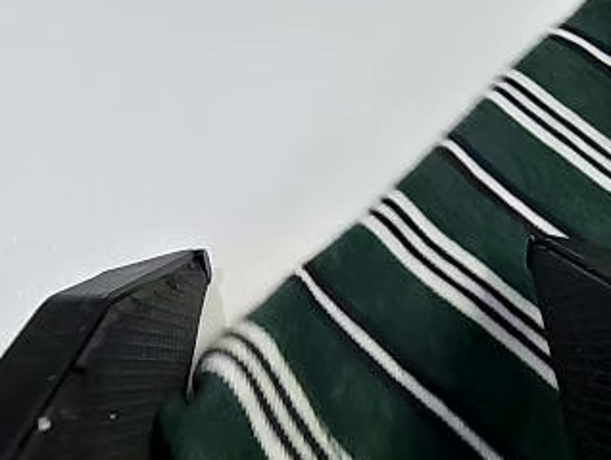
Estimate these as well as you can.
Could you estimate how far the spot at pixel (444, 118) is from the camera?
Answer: 0.12 metres
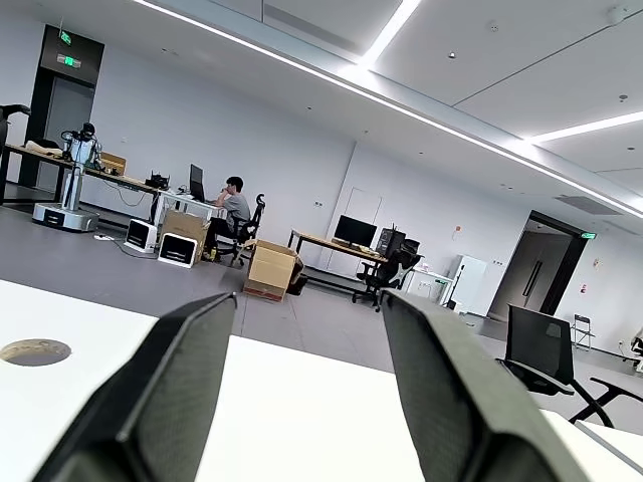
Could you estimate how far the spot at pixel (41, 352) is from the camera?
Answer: 0.31 metres
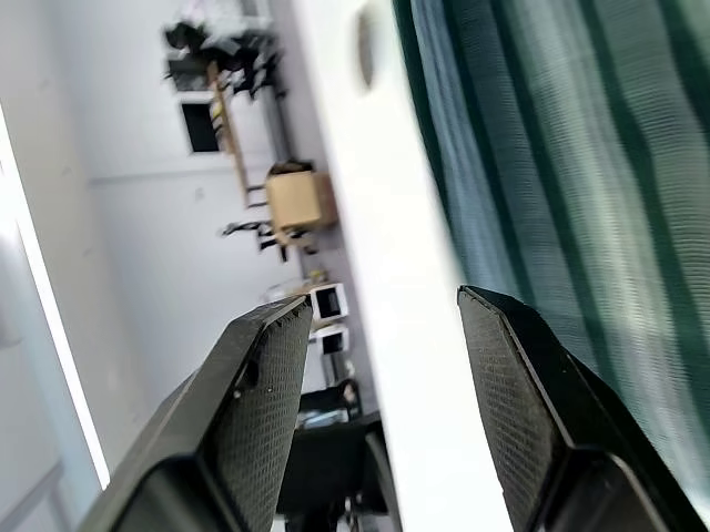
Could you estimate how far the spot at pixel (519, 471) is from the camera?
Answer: 0.06 metres
